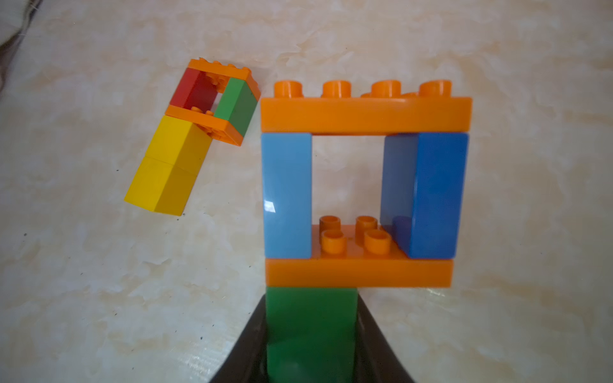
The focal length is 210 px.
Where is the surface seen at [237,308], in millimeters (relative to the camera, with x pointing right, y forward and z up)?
(-58, 176, -95)

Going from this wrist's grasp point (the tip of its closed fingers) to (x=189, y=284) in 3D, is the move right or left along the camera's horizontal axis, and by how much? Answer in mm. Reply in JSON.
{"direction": "left", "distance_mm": 104}

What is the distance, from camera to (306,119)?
6.5 centimetres

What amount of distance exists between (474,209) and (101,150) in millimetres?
367

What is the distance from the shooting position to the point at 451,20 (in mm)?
219

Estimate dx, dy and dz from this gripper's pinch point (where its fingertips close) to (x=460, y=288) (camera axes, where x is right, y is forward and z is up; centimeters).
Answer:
(11.4, 6.6, -2.2)

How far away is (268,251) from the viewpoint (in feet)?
0.23

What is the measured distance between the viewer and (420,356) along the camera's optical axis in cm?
15.4

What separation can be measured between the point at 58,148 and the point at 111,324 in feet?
0.63

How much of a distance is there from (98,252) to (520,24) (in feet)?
1.50

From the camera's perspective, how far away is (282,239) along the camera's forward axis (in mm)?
69

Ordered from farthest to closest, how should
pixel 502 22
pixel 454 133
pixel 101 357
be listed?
1. pixel 502 22
2. pixel 101 357
3. pixel 454 133

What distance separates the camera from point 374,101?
0.07 m

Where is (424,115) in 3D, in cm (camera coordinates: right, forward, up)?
(3.6, 6.5, 2.0)

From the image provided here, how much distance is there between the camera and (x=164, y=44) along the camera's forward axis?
25.8 cm

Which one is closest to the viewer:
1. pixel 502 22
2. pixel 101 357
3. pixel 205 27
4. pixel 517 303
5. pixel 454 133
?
pixel 454 133

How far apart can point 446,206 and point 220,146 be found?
0.664ft

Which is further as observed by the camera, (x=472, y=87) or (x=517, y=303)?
(x=472, y=87)

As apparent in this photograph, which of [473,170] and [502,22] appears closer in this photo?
[473,170]

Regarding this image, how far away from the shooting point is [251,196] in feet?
0.65

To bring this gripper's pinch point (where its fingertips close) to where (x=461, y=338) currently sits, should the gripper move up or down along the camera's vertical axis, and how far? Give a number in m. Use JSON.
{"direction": "down", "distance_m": 0.052}

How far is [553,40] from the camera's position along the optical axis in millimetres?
201

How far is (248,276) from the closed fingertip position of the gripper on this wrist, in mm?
102

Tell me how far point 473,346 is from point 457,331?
0.042 feet

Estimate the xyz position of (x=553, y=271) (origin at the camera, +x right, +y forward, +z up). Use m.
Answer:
(0.180, 0.157, -0.059)

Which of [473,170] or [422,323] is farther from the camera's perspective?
[473,170]

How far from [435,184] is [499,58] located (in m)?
0.23
